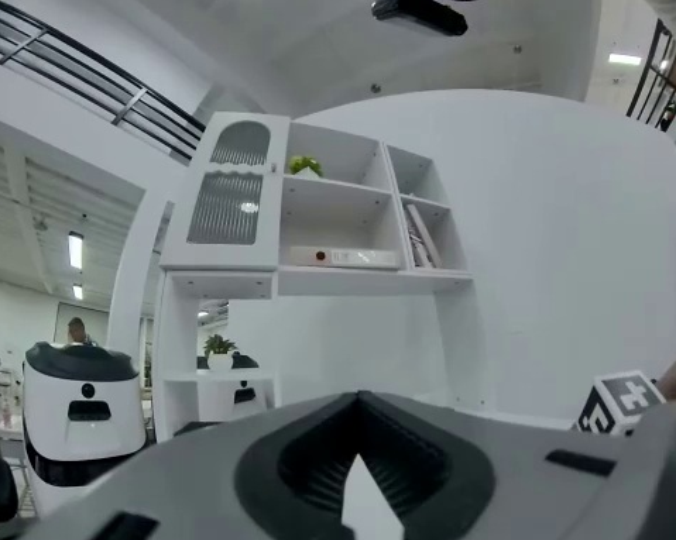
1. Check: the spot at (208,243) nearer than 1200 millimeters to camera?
Yep.
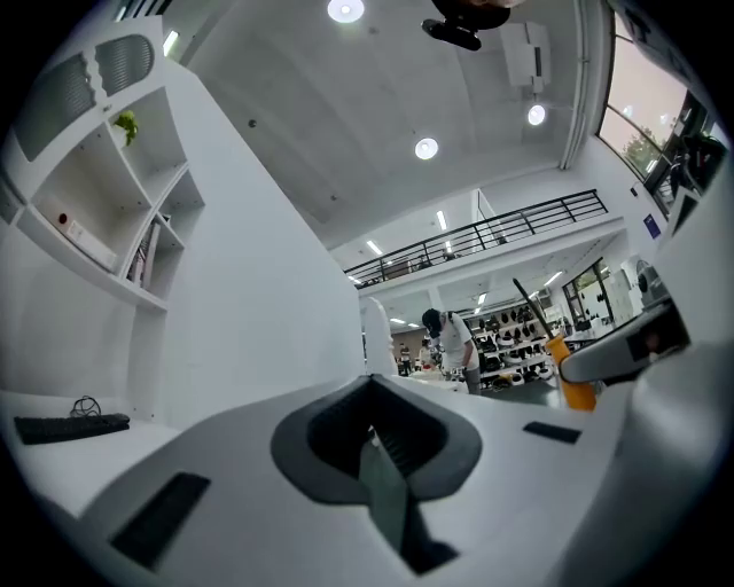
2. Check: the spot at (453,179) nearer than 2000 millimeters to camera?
Nope.
